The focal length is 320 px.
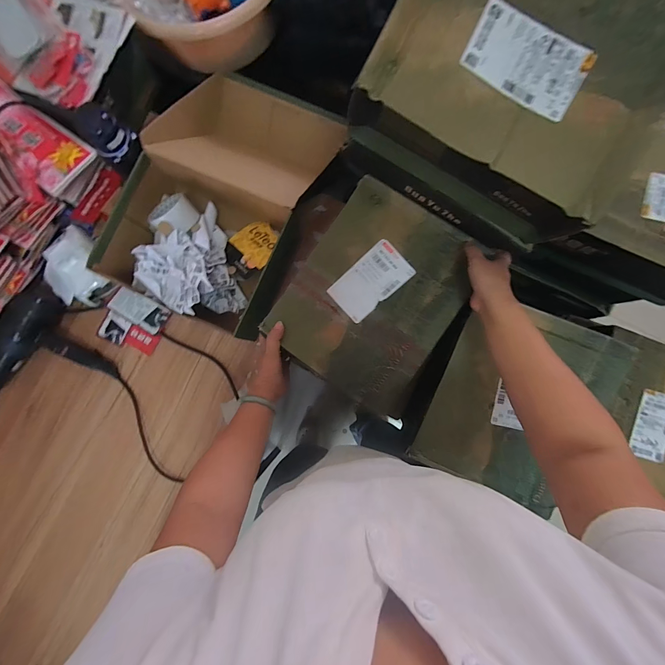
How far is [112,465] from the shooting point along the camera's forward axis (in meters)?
0.69

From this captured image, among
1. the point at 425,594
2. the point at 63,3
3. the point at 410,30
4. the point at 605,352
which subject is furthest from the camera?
the point at 63,3

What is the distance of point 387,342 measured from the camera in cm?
51.5

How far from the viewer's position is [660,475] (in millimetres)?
613

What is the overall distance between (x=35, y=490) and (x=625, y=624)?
98.1cm

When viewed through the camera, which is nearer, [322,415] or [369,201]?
[369,201]

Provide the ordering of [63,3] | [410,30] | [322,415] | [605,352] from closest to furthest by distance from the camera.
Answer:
[410,30] → [605,352] → [63,3] → [322,415]

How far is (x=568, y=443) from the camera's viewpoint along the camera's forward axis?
0.34 metres

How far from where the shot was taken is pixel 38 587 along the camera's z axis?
26.47 inches

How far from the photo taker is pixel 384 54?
1.118ft

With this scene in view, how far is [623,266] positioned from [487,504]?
54.9cm

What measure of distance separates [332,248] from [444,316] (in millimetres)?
213

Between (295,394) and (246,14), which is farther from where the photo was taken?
(295,394)

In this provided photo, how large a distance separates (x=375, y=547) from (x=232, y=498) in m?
0.24

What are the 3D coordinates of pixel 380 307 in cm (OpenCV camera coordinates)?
(7.8, -4.1, 52.5)

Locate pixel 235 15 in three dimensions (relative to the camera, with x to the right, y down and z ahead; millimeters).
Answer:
(-215, -700, 704)

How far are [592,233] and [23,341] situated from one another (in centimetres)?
110.0

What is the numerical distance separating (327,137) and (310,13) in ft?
0.88

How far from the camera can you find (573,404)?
0.35 meters

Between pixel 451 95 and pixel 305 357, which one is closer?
pixel 451 95

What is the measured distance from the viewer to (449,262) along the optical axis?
20.35 inches

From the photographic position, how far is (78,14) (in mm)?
631

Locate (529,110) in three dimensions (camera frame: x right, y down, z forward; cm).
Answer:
(21.8, -24.5, 35.3)
